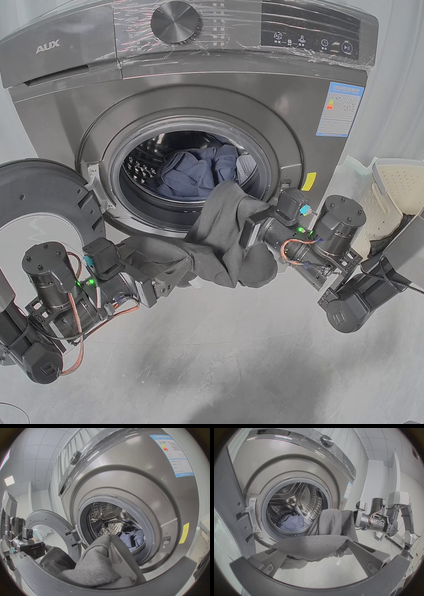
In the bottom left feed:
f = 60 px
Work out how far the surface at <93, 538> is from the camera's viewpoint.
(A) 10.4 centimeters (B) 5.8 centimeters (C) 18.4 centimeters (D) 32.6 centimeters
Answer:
(D)
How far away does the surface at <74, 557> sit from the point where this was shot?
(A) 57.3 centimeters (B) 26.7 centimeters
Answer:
(B)
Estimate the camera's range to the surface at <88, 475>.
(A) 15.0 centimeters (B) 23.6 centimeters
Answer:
(A)
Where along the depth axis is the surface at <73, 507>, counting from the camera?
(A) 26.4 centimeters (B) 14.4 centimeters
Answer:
(A)
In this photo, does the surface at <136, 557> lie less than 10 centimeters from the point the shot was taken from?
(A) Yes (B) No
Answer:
(B)
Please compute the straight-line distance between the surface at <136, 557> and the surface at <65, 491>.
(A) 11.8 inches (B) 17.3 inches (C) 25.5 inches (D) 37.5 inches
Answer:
(B)
